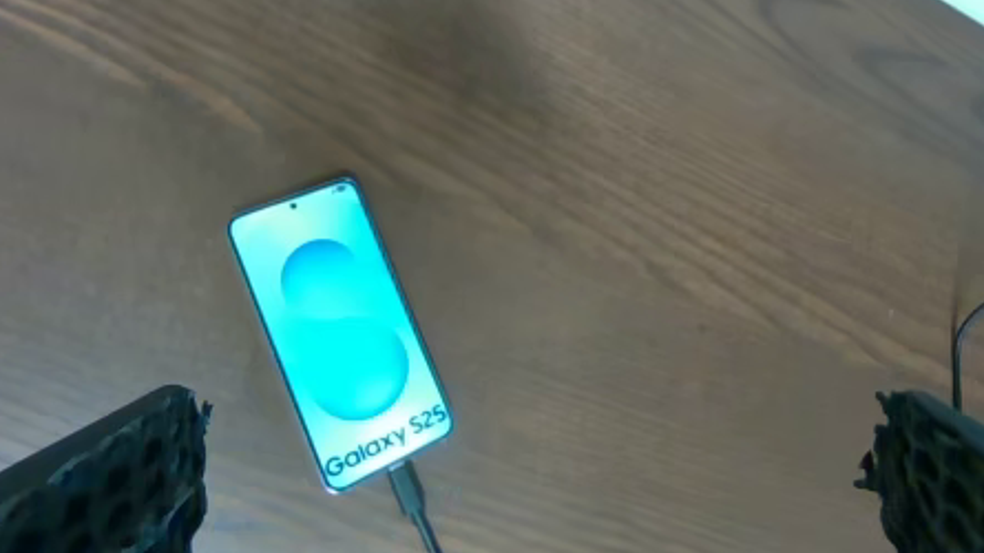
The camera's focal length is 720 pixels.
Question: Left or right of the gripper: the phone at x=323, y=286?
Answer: Left.

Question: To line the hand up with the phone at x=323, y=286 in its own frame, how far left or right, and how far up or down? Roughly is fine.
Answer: Left: 11cm; down: 14cm.

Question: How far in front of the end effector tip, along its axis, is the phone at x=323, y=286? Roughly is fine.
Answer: About 23cm.

